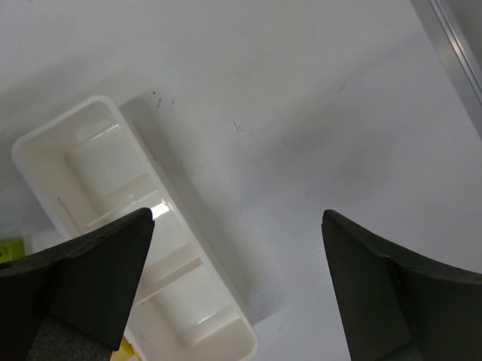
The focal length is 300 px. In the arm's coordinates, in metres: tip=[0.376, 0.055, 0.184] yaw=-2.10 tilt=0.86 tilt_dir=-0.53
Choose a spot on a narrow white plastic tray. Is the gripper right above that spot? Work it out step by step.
Narrow white plastic tray: pixel (86, 163)
Spot straight below the gripper: (242, 194)
Error right in the picture ~ -0.163 m
Error up in the picture ~ 0.032 m
Picture right, in the arm's axes = (cos(yaw), sin(yaw)) = (cos(-2.10), sin(-2.10)) = (-0.505, -0.863)
Picture up, in the arm's axes = (-sin(yaw), cos(yaw)) = (0.863, -0.505)
Move = error right * picture right + error up * picture up = -0.163 * (-0.505, -0.863) + 0.032 * (0.863, -0.505) = (0.110, 0.125) m
Goal = tip + move = (0.376, 0.055) + (0.110, 0.125) = (0.486, 0.180) m
Length of the move = sqrt(0.110**2 + 0.125**2) = 0.167 m
Lined up (within 0.02 m)? 0.167 >= 0.02, so no
